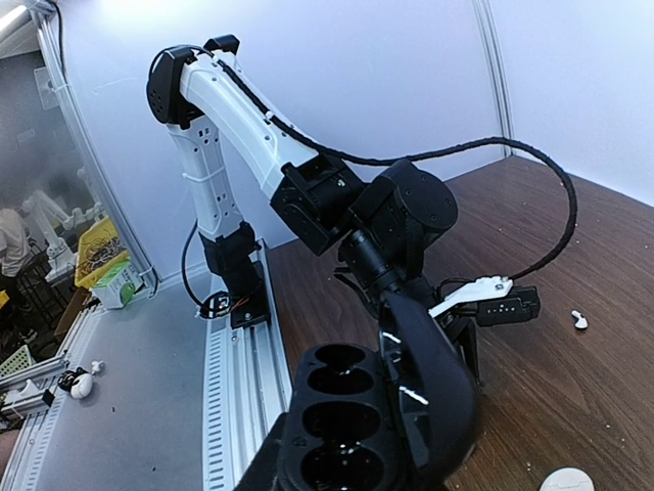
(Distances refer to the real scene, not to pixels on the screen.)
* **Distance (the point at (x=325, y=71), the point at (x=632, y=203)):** 28 inches
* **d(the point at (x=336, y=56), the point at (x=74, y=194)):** 41 inches
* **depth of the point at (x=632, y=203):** 19 inches
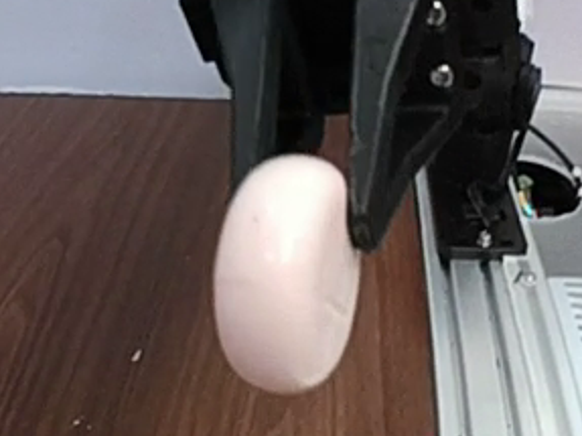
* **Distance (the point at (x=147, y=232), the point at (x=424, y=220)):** 9 inches
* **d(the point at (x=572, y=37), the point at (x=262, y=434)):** 22 inches
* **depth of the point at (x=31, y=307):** 18 inches
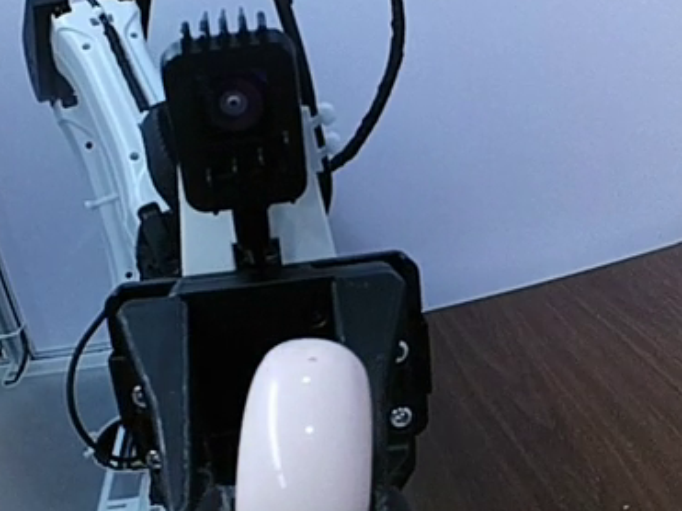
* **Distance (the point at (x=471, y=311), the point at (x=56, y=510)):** 20 inches
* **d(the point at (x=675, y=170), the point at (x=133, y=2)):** 30 inches
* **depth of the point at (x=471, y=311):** 29 inches
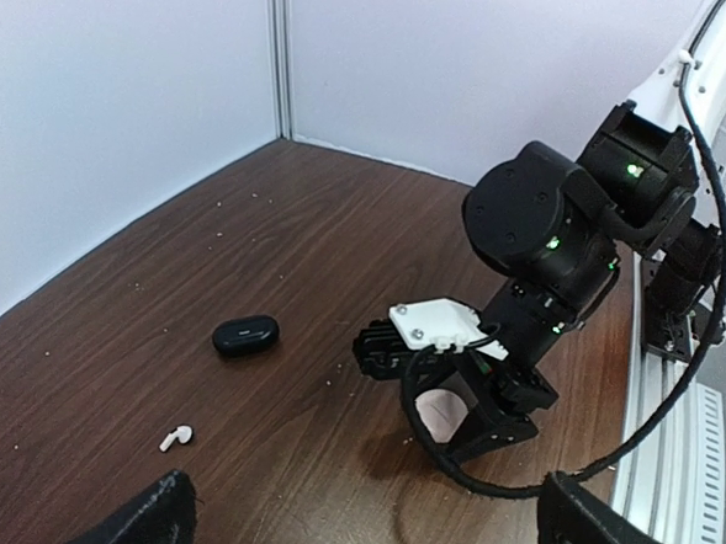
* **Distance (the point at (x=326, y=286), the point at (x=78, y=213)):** 16 inches
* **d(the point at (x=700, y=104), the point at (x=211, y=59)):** 28 inches
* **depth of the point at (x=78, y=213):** 20 inches
